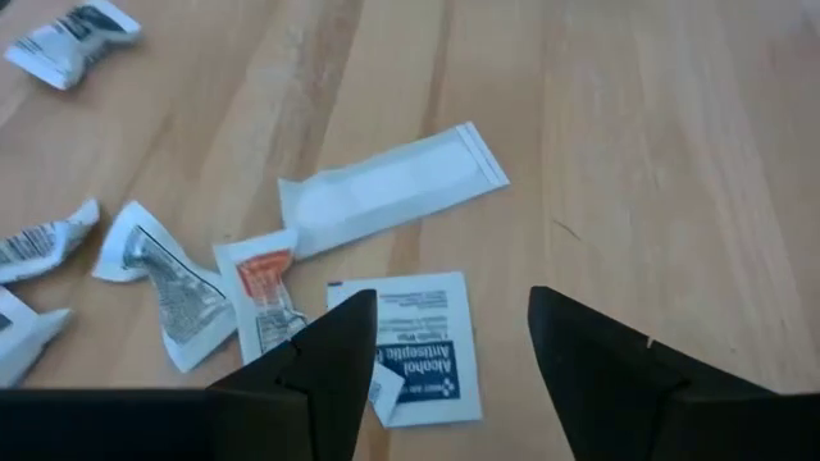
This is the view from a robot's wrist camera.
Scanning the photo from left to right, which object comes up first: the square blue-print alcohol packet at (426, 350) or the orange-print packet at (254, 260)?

the orange-print packet

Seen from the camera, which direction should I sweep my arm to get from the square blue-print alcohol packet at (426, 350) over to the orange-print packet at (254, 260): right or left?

left

